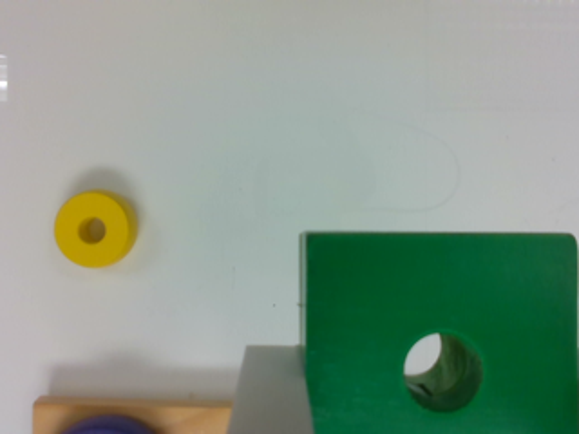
Are the camera and the spot at x=440, y=301 more than 20 cm apart?

No.

In this image, is the spot at x=198, y=415 over 20 cm away from the camera?

Yes.

need distance the spot at x=342, y=172 to the spot at x=460, y=111
Answer in cm. Roughly is fine. Tell me briefly.

Somewhere around 8 cm.

